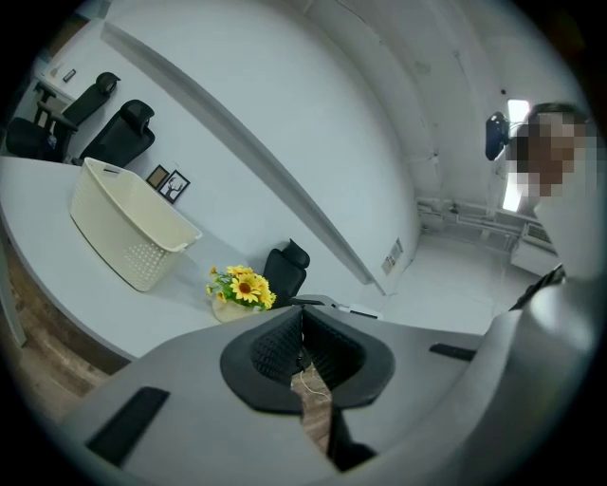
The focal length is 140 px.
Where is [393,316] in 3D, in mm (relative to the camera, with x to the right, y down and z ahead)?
(1413, 1215, 1846)

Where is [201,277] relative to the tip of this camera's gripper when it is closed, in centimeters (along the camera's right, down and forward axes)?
(-37.5, 9.0, 34.2)

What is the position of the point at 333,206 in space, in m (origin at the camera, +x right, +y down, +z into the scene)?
(0.269, -0.276, 1.202)

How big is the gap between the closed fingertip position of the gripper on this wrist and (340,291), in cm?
182.7

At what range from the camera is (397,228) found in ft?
5.967

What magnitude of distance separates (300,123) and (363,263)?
60.39 inches

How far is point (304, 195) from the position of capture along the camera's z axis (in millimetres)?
1116

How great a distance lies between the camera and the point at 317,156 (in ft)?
3.353

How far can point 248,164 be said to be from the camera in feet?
3.127

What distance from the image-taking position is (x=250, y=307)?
0.367 metres

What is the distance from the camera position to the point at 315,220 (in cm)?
132.3

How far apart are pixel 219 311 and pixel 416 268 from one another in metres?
2.816

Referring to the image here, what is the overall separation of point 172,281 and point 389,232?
208.4cm

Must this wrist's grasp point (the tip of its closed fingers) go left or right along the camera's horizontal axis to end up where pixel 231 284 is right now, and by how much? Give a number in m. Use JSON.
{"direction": "left", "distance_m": 0.192}

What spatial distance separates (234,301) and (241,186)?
874mm

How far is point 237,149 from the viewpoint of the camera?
88.7cm

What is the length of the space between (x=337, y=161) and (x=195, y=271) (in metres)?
1.226

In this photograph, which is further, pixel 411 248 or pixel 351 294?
pixel 411 248

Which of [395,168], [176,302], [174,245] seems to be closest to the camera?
[176,302]

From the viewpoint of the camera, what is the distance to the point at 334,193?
46.17 inches

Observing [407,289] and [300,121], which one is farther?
[407,289]

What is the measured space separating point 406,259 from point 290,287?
7.141 feet

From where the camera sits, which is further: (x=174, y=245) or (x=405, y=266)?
(x=405, y=266)

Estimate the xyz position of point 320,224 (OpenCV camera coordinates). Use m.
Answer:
(0.172, -0.134, 1.354)

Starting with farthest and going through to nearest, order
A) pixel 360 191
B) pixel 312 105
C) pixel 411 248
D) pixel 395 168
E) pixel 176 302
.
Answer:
pixel 411 248 > pixel 395 168 > pixel 360 191 > pixel 312 105 > pixel 176 302

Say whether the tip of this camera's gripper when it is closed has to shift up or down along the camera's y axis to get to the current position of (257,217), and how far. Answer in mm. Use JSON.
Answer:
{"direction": "up", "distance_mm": 214}

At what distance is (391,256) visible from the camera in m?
1.905
